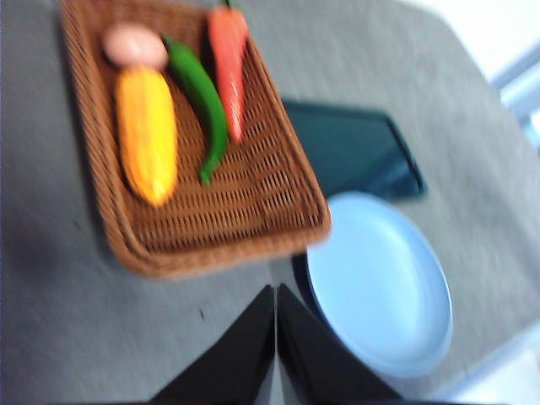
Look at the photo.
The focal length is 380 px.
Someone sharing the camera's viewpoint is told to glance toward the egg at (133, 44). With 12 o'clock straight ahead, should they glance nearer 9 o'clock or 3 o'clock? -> 9 o'clock
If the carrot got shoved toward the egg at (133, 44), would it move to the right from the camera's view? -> No
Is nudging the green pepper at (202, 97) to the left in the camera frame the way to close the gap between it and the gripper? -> No
